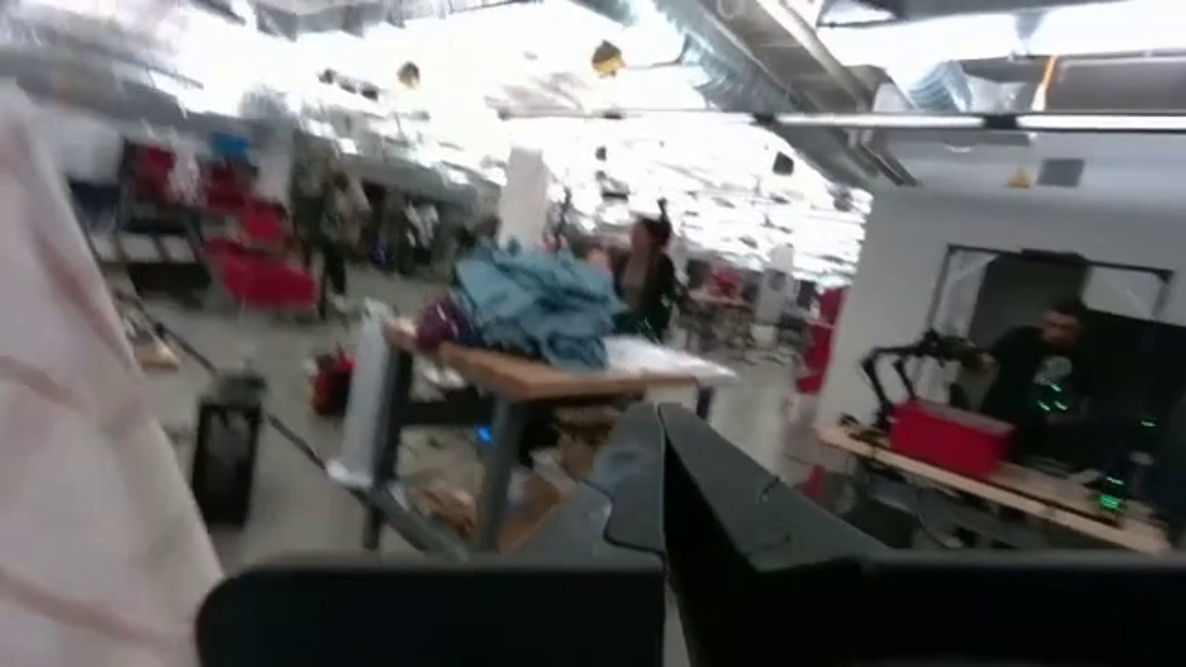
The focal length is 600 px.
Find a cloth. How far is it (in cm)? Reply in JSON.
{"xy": [538, 302], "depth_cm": 190.3}
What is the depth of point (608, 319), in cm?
205.2
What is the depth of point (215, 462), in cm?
235.9
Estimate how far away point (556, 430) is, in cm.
264.5
